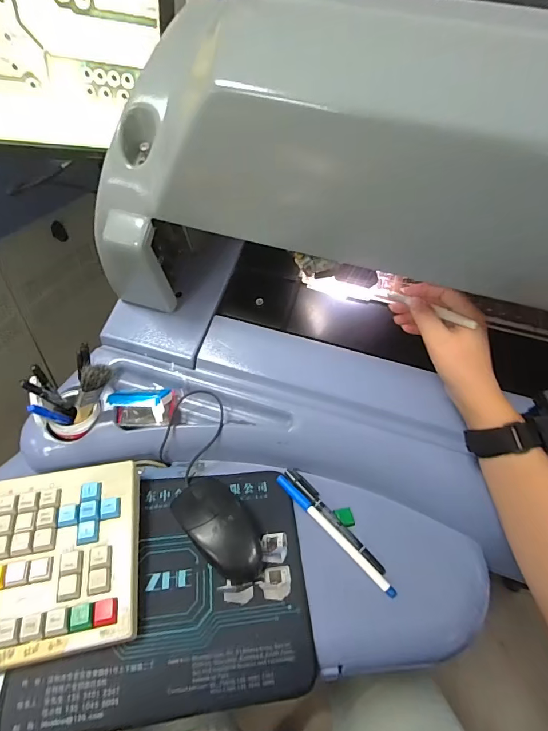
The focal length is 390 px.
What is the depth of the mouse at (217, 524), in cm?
39.9
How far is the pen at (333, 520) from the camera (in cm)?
42.6
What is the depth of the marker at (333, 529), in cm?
41.2
